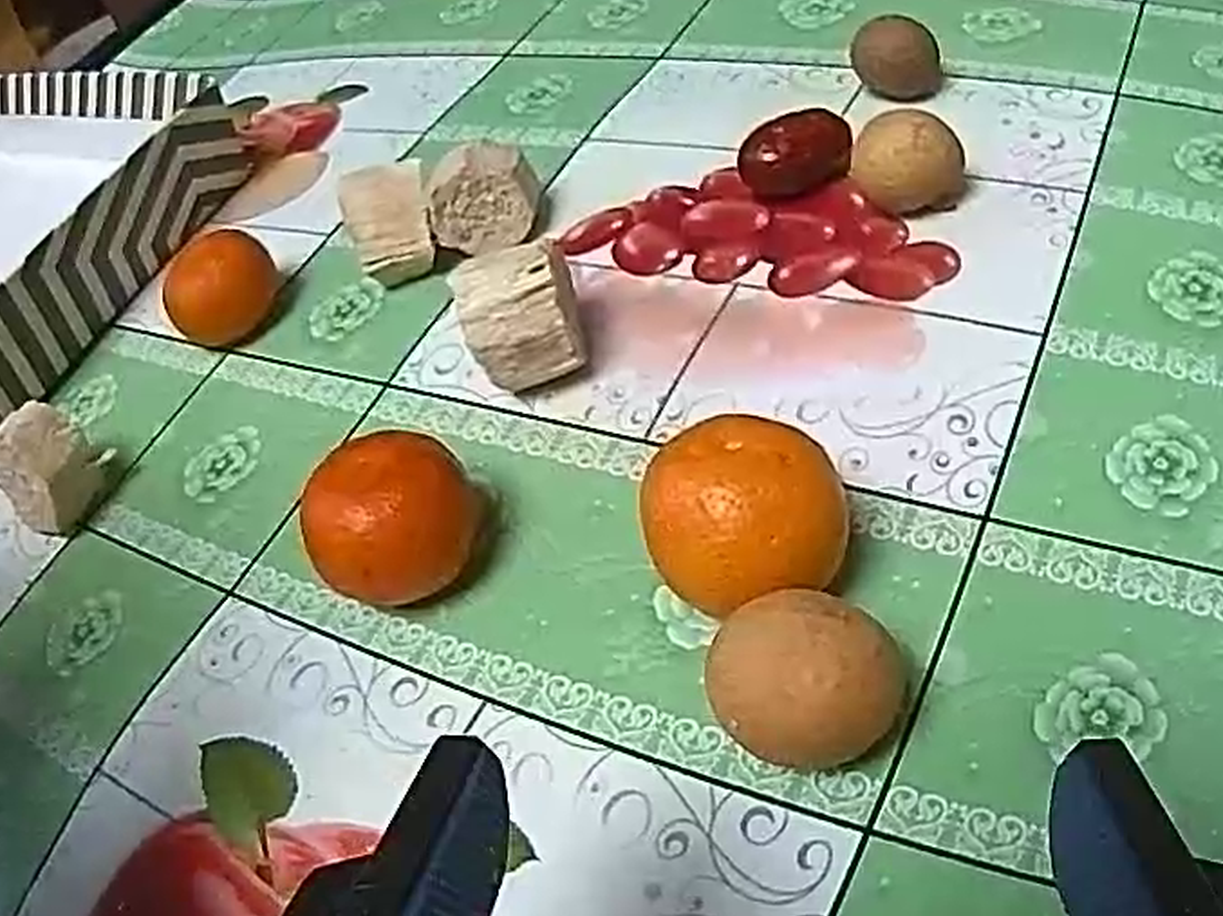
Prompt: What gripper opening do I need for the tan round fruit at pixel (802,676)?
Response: Around 2.7 cm across.

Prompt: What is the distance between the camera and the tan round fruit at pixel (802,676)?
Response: I'd say 15.1 cm.

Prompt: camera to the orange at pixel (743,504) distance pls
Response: 16.5 cm or so.

